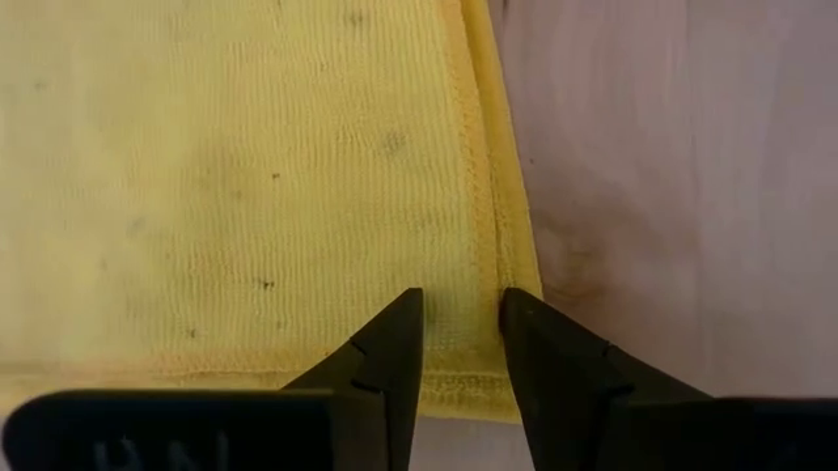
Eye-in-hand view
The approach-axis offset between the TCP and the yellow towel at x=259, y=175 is 0.021 metres.
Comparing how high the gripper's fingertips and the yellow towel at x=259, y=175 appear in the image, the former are lower.
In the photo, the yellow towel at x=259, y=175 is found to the left of the gripper.
